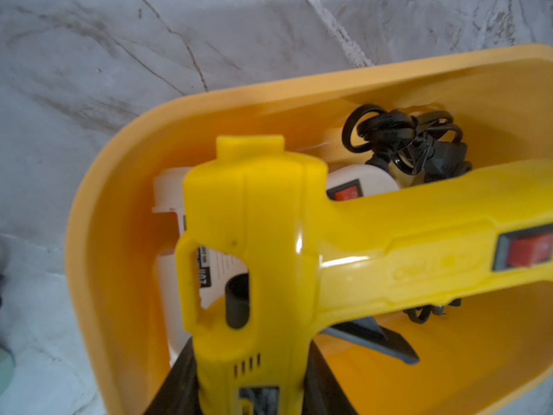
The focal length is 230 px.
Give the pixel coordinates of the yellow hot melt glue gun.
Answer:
(281, 234)

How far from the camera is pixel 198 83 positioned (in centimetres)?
12.6

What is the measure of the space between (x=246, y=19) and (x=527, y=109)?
0.517ft

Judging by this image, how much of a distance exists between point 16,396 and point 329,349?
184 mm

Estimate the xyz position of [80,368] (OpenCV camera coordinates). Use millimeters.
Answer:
(-109, 83, 114)

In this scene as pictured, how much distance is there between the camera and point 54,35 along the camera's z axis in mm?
102

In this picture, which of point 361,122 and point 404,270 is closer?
point 404,270

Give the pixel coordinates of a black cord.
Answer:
(400,140)

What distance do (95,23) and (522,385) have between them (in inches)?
11.28

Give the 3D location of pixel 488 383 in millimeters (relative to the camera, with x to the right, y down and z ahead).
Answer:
(120, 93, 143)

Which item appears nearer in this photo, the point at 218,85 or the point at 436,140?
the point at 218,85

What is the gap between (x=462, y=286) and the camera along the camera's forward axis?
0.074 m

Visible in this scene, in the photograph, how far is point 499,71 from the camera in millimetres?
119

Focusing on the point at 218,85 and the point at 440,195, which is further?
the point at 218,85

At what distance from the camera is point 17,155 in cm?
9.9

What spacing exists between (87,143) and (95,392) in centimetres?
12.9

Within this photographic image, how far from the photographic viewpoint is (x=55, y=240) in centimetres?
10.6

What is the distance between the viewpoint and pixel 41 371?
0.353 feet

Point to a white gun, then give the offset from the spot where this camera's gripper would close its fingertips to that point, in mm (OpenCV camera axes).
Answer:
(361,180), offset (47, -64, 15)

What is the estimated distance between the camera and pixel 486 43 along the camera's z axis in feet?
0.647
